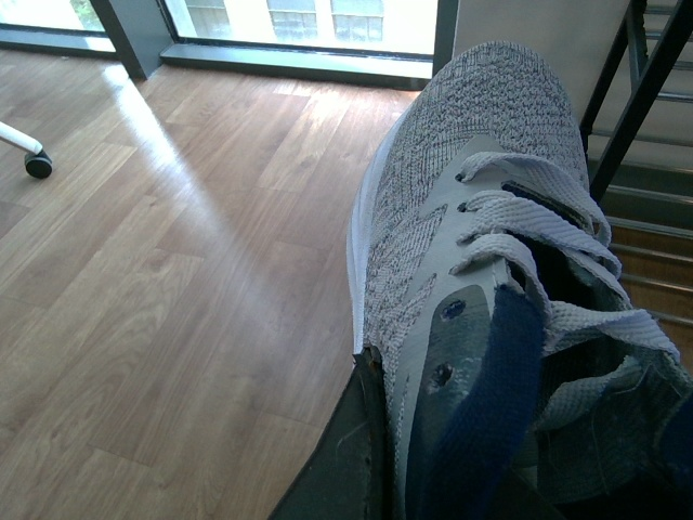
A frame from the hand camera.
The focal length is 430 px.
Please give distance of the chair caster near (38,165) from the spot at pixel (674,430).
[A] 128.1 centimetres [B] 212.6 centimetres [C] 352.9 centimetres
A

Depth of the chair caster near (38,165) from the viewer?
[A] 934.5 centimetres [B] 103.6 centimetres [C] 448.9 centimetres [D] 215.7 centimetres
B

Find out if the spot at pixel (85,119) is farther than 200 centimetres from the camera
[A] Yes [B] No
B

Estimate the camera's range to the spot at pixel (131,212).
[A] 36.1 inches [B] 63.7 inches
A

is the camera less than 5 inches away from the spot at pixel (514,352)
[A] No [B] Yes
B

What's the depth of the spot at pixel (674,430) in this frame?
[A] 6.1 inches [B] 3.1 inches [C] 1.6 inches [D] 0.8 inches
B

